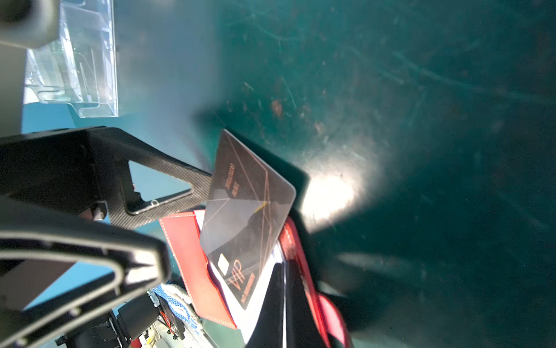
Question: Which is closer: the point at (210, 158), the point at (251, 35)?
Answer: the point at (251, 35)

Question: Tell me how far it is between the point at (164, 257) and the point at (210, 158).
Answer: 57 millimetres

Question: The point at (179, 103): more than 67 millimetres from the lens or not?
Answer: yep

Question: How far does the point at (164, 257) lie from the point of view of this shot?
Answer: 82 millimetres

Question: I need the actual distance from the point at (179, 103) to the point at (254, 14), not the on-screen one.
Answer: 78 millimetres

Question: Given 48 millimetres, is the point at (222, 210) nearer the camera than that?
Answer: nope

